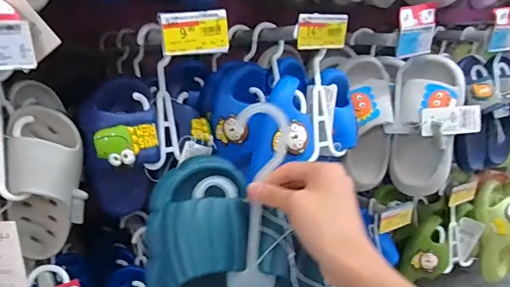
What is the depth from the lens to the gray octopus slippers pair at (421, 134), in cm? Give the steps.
Edge pixels: (412, 56), (413, 197)
Real size across the view ≈ 23.7 cm
Apparent size = √((413 − 412)² + (197 − 56)²) = 141 px
Focal length ≈ 400 px
Depth = focal length × real size ÷ apparent size = 400 × 23.7 ÷ 141 = 67.2 cm
